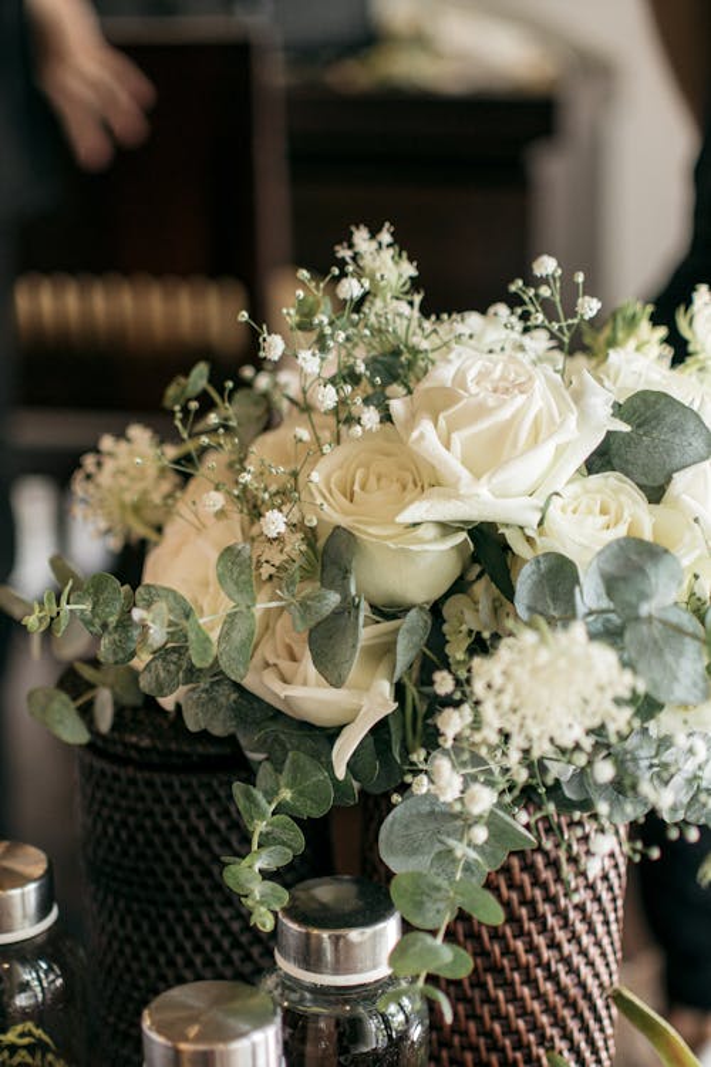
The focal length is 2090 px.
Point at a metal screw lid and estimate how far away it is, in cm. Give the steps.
Position in the image: (337, 932)
Endpoints: (276, 942), (400, 921)
Size in the image = sqrt((400 - 276)^2 + (942 - 921)^2) = 126 px
True size ≈ 5.0 cm
Distance = focal length * true size / size in the image = 2090 * 5.0 / 126 = 82.9 cm
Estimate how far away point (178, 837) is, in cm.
95.8
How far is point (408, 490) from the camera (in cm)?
85.2
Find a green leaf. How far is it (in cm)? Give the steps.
Position in the image: (636, 576)
Endpoints: (589, 569), (680, 584)
Size in the image = sqrt((680 - 589)^2 + (584 - 569)^2) = 92 px
True size ≈ 3.5 cm
Distance = focal length * true size / size in the image = 2090 * 3.5 / 92 = 79.5 cm
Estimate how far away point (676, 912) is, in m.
1.165
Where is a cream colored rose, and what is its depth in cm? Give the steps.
Position in the image: (498, 434)
Endpoints: (421, 454), (612, 403)
Size in the image = sqrt((612 - 421)^2 + (454 - 403)^2) = 198 px
True size ≈ 7.9 cm
Distance = focal length * true size / size in the image = 2090 * 7.9 / 198 = 83.4 cm
